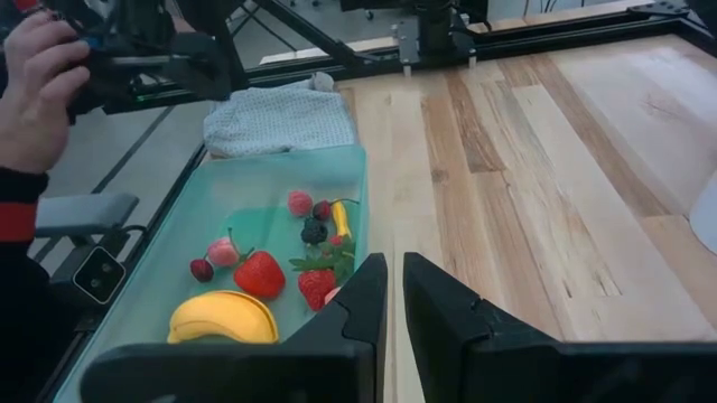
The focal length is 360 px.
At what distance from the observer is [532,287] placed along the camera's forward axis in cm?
29.7

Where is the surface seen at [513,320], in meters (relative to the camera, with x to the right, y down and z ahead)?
(0.028, 0.021, 0.065)

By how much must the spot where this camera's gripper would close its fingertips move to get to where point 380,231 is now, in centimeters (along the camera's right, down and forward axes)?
(1.1, 1.0, 26.1)

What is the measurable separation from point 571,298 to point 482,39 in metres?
0.510

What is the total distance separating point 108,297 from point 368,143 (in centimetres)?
33.6

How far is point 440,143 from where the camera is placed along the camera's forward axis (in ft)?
1.511

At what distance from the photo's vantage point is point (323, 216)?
380mm

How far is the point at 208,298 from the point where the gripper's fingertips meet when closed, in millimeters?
252

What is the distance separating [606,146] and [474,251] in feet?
0.716

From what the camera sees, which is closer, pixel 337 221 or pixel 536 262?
pixel 536 262

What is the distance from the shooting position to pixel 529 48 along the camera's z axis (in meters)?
0.603

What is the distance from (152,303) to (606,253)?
39.4 cm

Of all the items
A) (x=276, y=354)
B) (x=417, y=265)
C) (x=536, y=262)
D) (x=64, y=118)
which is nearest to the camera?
(x=276, y=354)

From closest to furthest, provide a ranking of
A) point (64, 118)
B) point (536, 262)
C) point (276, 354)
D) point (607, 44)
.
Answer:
point (276, 354) < point (536, 262) < point (64, 118) < point (607, 44)

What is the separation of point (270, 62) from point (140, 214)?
0.428m

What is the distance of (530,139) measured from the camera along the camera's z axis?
17.27 inches

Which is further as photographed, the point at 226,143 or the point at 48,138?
the point at 226,143

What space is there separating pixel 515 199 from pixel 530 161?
6.6cm

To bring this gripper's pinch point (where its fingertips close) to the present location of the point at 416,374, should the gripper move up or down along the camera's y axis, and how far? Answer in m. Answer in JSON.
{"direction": "down", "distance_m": 0.106}

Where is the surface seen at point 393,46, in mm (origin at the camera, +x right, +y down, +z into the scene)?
(65, -294, 681)

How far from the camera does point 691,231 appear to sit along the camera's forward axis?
0.310 metres

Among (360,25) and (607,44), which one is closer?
(607,44)

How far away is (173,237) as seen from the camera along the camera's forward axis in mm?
349

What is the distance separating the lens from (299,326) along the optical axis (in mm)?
306

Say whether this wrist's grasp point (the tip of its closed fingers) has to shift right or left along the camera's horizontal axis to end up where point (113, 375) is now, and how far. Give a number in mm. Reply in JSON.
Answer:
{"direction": "left", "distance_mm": 34}

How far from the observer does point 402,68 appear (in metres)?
0.627

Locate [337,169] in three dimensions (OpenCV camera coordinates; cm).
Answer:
(-2.3, -3.6, 39.5)
